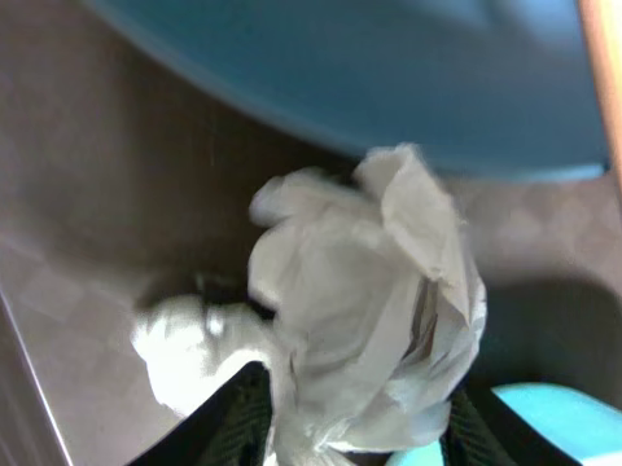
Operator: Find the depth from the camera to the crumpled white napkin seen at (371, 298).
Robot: About 8.0 centimeters
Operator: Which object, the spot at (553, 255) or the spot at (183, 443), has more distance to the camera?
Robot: The spot at (553, 255)
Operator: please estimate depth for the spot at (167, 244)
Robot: About 11.6 centimeters
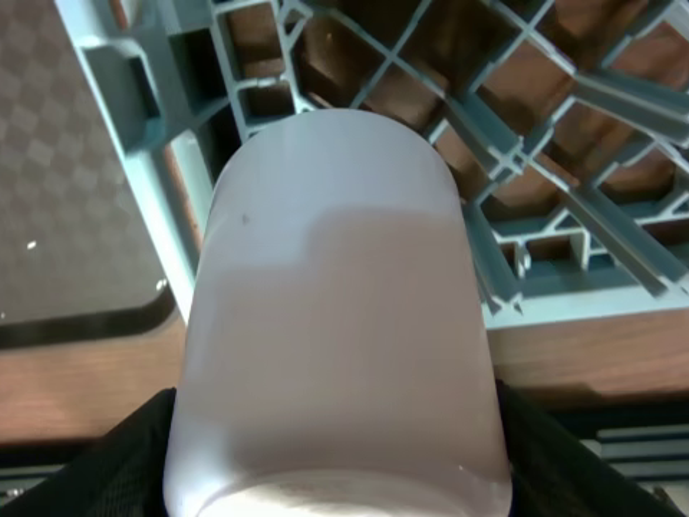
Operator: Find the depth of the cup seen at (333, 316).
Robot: About 7.5 centimeters
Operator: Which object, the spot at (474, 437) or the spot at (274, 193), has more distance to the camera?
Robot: The spot at (274, 193)
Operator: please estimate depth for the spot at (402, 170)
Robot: About 10.2 centimeters
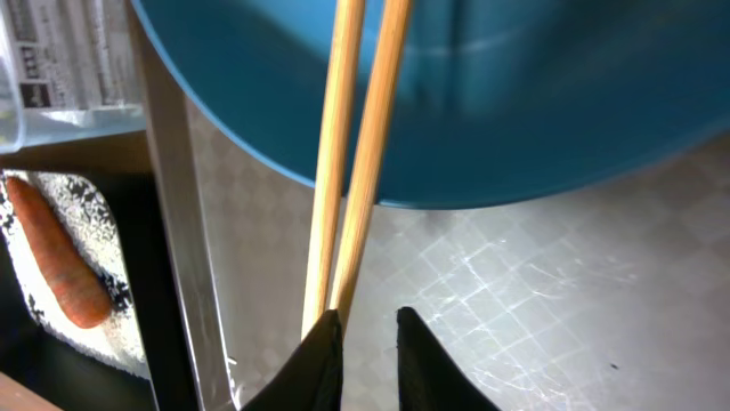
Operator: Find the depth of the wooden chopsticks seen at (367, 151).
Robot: About 8.9 centimeters
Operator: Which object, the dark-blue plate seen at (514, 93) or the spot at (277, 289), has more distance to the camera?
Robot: The spot at (277, 289)
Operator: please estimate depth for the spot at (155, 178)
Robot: About 19.6 centimeters
